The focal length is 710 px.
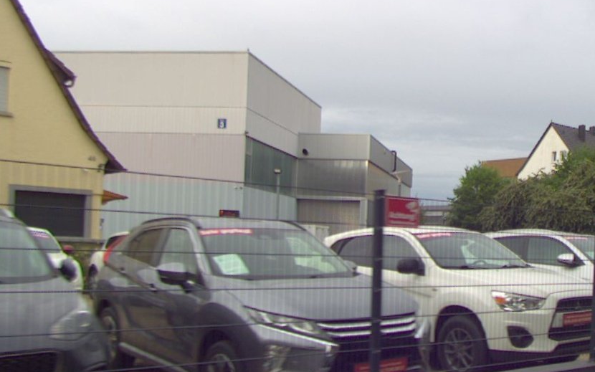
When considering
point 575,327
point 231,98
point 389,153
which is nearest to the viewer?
point 575,327

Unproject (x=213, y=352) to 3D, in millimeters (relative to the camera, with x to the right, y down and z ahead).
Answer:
(-671, 1313, 5899)

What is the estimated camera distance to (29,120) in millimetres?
20229

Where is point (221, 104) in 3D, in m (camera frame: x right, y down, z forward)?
(-4.35, -4.65, 44.36)

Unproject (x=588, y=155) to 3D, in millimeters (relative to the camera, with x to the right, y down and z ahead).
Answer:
(22974, -2435, 53966)

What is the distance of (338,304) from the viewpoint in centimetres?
537

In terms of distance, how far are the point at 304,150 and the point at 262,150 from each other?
7710 mm

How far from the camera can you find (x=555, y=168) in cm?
5535

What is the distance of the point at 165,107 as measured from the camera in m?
45.4

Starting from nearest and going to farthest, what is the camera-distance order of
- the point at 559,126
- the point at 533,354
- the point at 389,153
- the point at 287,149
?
1. the point at 533,354
2. the point at 287,149
3. the point at 389,153
4. the point at 559,126

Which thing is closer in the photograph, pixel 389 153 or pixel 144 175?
pixel 144 175

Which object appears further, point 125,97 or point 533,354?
point 125,97

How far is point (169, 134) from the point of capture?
148 feet

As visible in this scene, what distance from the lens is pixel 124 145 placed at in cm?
4602

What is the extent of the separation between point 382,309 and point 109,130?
42720 mm

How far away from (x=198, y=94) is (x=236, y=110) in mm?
2593

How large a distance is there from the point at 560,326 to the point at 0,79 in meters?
17.3

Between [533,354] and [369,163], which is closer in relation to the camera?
[533,354]

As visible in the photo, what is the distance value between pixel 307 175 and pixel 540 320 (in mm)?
47445

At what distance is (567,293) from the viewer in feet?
22.1

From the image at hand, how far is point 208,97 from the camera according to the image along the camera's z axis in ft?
147

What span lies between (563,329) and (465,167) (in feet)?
212

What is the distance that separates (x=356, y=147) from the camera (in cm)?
5294
